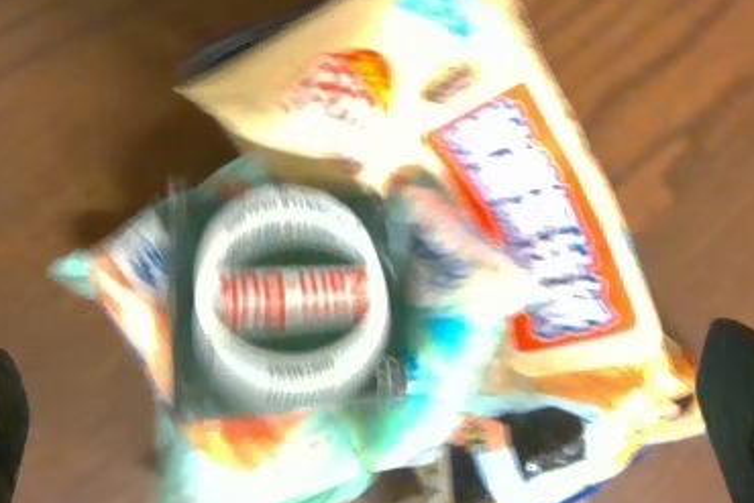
lateral correction for the snack bag seen at <388, 84>	right
the snack bag seen at <388, 84> range from camera (meters)	0.212
